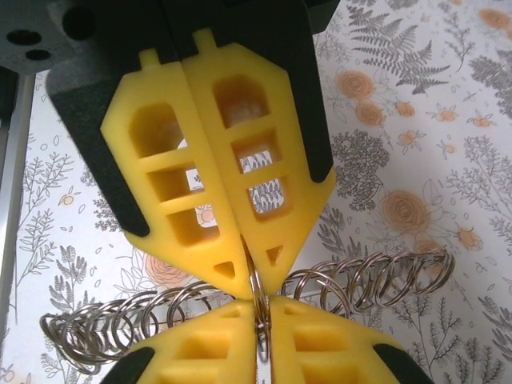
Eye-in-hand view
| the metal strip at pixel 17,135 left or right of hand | left |
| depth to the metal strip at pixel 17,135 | 28 cm |
